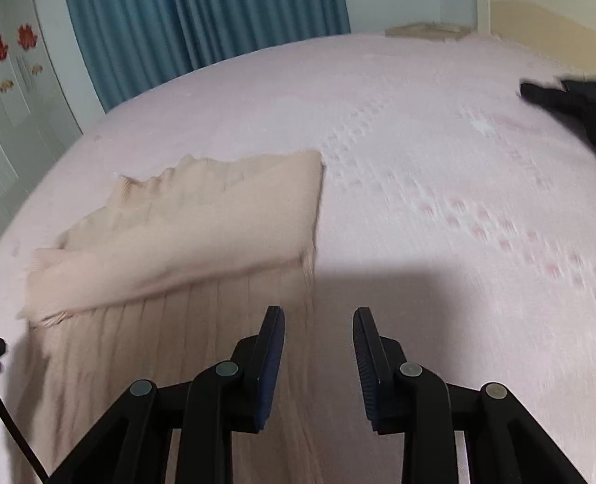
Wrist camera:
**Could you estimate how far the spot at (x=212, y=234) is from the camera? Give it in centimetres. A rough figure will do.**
Around 25 cm.

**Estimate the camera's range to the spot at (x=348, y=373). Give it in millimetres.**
The spot at (x=348, y=373) sits about 158 mm away.

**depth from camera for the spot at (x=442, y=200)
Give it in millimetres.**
Roughly 239 mm from the viewpoint.

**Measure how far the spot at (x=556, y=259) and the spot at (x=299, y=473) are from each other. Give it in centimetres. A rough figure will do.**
Roughly 24 cm in a straight line.

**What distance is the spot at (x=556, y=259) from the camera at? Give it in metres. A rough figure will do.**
It's roughly 0.17 m from the lens.

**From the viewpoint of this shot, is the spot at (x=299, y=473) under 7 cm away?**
no

